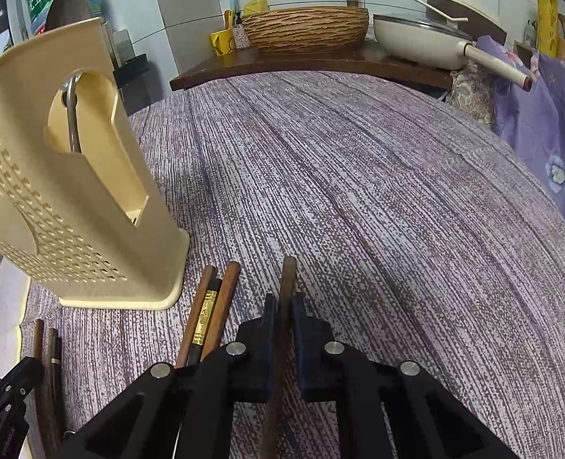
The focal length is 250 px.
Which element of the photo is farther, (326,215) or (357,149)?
(357,149)

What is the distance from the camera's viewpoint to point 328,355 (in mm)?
71

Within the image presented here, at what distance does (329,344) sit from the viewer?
0.08 meters

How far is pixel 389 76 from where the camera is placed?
1.515ft

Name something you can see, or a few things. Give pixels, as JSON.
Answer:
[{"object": "holder", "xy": [63, 219]}]

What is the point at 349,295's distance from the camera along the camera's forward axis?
0.416 ft

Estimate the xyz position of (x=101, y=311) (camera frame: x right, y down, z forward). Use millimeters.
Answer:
(-130, 57, 134)

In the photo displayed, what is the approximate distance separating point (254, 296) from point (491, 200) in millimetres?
207

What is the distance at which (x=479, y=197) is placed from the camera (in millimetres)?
158

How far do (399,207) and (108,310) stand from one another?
0.719ft

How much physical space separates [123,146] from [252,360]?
108 mm

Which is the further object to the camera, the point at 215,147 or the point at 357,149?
the point at 215,147

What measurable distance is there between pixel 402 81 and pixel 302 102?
14.64 inches

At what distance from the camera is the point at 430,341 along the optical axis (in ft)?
0.33

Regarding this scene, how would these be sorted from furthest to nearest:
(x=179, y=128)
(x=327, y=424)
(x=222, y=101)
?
(x=222, y=101), (x=179, y=128), (x=327, y=424)

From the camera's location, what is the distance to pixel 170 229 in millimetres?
142

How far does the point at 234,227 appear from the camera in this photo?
167mm

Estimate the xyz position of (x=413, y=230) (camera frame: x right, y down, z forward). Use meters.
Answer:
(0.087, 0.000, 0.147)
